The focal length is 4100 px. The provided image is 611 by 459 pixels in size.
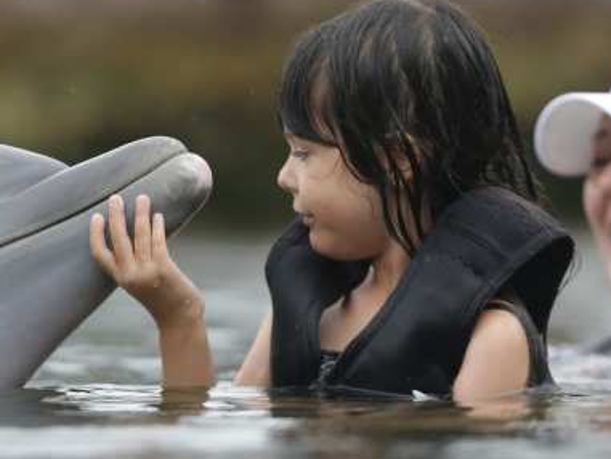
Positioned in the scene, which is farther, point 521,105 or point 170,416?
point 521,105

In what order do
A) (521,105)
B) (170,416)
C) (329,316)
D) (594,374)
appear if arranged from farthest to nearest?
1. (521,105)
2. (594,374)
3. (329,316)
4. (170,416)

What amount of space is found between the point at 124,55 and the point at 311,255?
31536 millimetres

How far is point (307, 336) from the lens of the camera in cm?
1120

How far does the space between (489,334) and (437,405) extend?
497 millimetres

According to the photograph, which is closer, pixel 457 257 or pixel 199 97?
pixel 457 257

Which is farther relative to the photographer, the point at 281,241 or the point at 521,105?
the point at 521,105

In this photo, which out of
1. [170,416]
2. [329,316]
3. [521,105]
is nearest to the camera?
[170,416]

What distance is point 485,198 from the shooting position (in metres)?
10.9

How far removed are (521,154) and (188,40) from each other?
110 feet

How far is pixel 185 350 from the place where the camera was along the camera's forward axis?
37.0 feet

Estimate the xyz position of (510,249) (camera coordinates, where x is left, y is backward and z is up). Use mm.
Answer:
(-534, -10658, -52)

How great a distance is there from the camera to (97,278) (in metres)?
10.3

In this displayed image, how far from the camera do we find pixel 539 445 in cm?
842

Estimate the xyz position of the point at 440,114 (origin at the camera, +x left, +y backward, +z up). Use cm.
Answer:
(-35, -1071, 30)

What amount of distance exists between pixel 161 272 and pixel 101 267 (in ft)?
0.99

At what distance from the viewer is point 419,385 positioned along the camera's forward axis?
10705mm

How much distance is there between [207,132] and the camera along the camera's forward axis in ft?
130

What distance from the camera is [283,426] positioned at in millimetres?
9219

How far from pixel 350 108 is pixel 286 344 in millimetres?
961

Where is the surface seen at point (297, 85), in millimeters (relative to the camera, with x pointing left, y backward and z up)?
(21, -10820, 379)

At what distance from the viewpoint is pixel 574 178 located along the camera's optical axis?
35101 mm

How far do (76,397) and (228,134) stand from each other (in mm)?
28585
